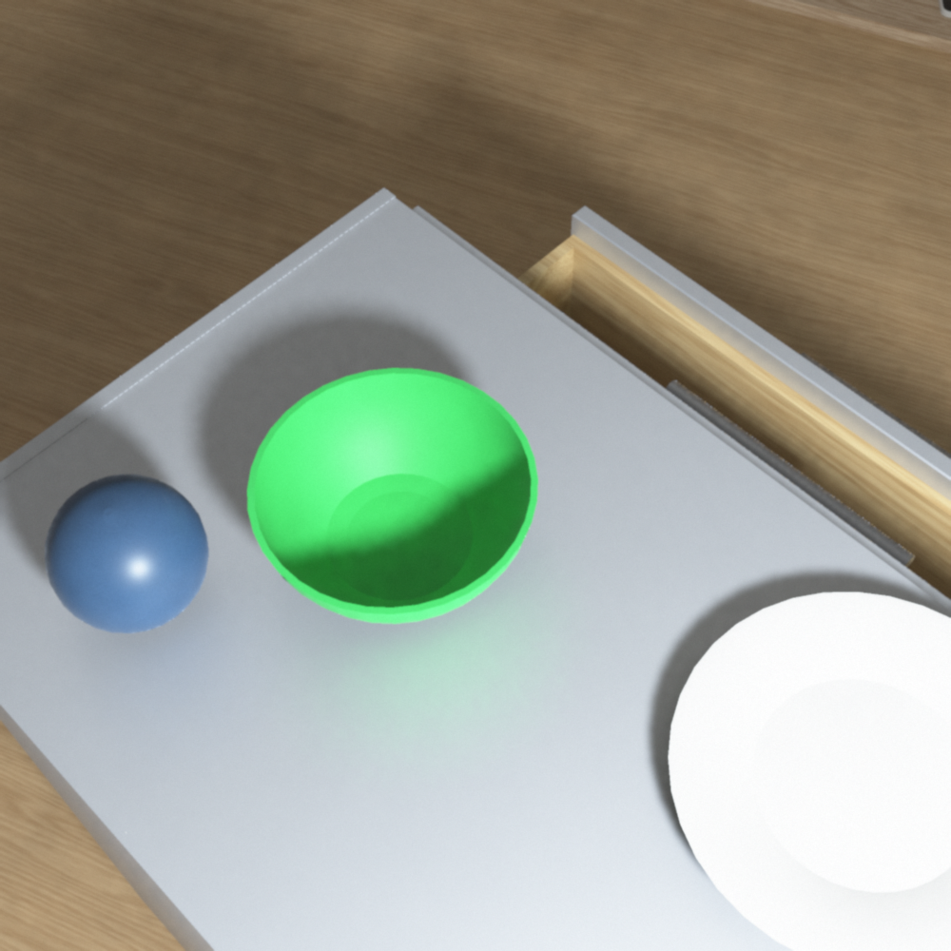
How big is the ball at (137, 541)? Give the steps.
Actual span: about 6.6 cm
Edges: (68, 611), (183, 496)
Span in the image = sqrt((183 - 68)^2 + (611 - 496)^2) = 163 px
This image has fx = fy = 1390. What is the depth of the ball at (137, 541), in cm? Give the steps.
Distance = focal length * actual span / span in the image = 1390 * 6.6 / 163 = 56.3 cm
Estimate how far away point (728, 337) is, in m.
0.851
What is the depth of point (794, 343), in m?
1.365
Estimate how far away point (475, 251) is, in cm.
73.8
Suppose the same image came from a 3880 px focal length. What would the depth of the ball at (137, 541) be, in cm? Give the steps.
Distance = focal length * actual span / span in the image = 3880 * 6.6 / 163 = 157.1 cm
